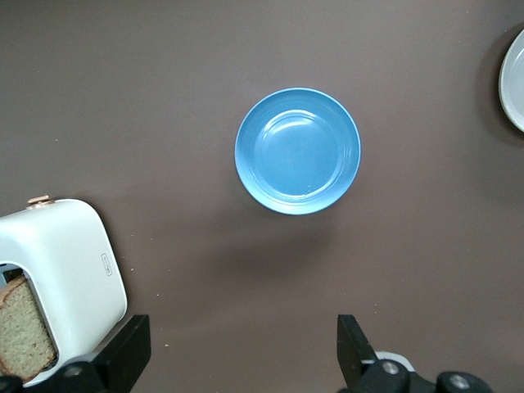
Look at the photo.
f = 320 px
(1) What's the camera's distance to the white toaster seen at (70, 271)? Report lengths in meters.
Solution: Roughly 0.427 m.
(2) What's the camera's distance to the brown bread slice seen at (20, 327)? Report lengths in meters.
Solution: Roughly 0.370 m.
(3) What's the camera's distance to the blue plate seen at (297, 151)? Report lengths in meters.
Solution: Roughly 0.519 m.
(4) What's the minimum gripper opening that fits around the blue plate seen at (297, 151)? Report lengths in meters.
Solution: 0.199 m or so.
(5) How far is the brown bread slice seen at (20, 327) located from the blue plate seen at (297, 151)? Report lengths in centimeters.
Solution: Looks like 43.6 cm.
